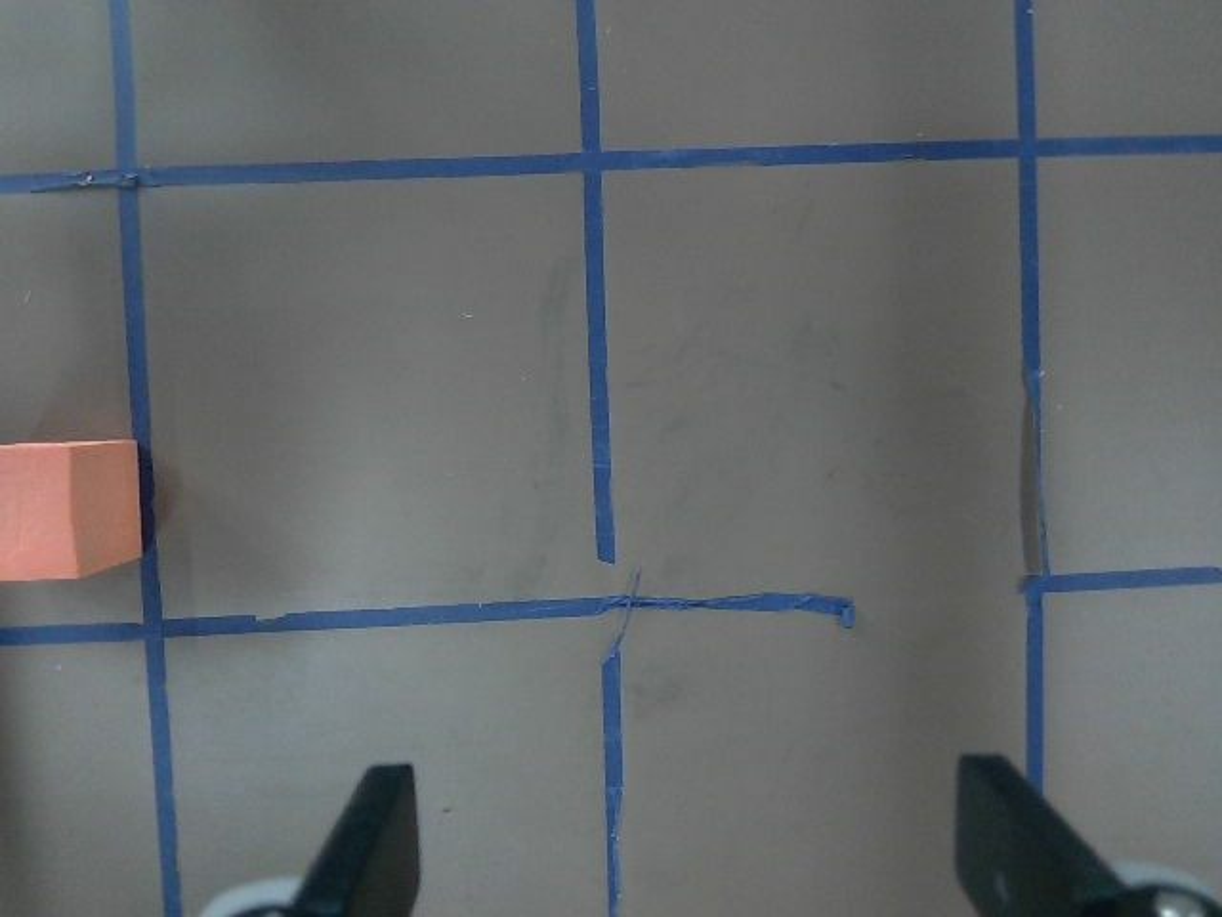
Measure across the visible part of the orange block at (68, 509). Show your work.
Actual size ≈ 6.2 cm
Endpoints: (66, 444), (71, 577)
Apparent size = √((71 − 66)² + (577 − 444)²) = 133 px
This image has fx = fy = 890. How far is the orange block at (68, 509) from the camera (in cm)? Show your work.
Distance from the camera = focal length × actual size ÷ apparent size = 890 × 6.2 ÷ 133 = 41.5 cm
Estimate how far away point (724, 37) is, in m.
0.468
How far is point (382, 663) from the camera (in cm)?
48.2
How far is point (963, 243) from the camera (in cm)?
48.0
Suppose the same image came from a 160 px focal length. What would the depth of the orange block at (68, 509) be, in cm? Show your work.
Distance from the camera = focal length × actual size ÷ apparent size = 160 × 6.2 ÷ 133 = 7.5 cm
